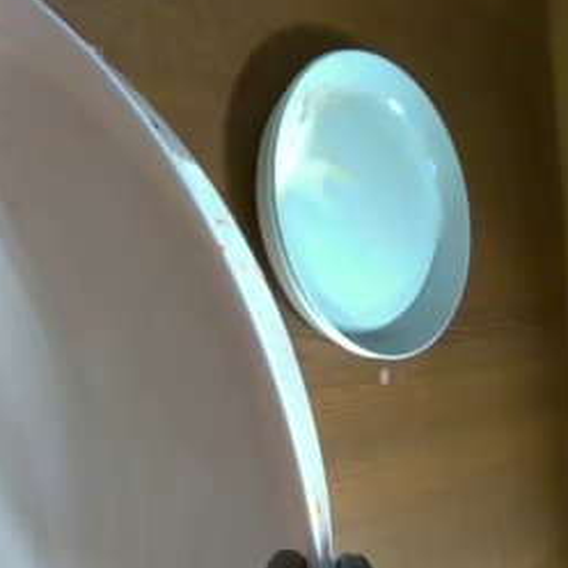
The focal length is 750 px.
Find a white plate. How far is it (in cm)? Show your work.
Position in the image: (360, 204)
Edge pixels: (364, 53), (364, 353)
Size in the image = 353 - 53 = 300 px
True size ≈ 18.5 cm
Depth = focal length × true size / size in the image = 750 × 18.5 / 300 = 46.2 cm
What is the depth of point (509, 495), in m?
0.602
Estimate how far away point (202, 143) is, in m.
0.387
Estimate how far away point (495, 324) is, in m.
0.602
